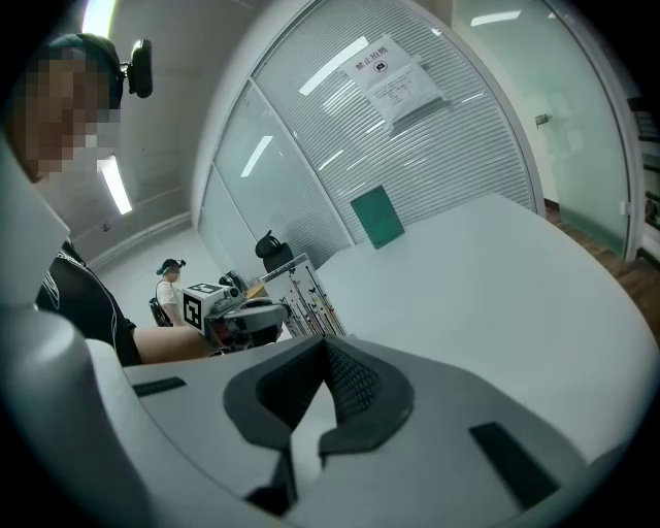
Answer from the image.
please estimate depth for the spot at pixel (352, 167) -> ~0.828 m
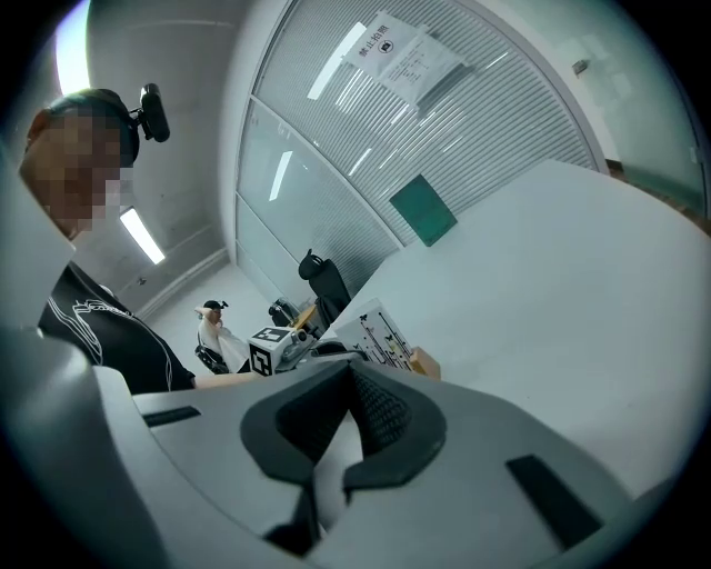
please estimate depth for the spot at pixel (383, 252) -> ~1.131 m
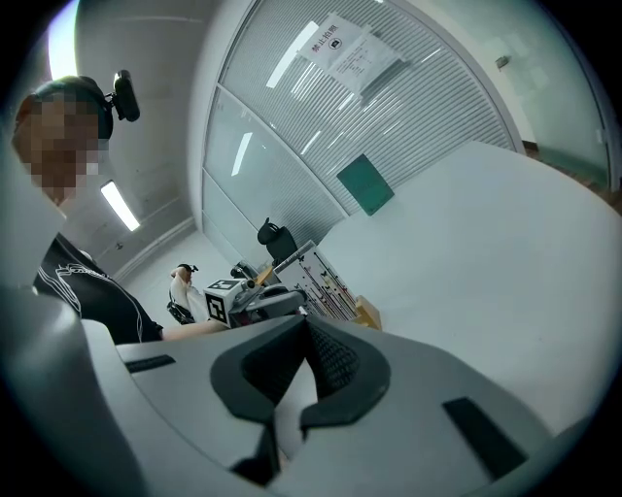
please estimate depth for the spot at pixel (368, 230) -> ~0.566 m
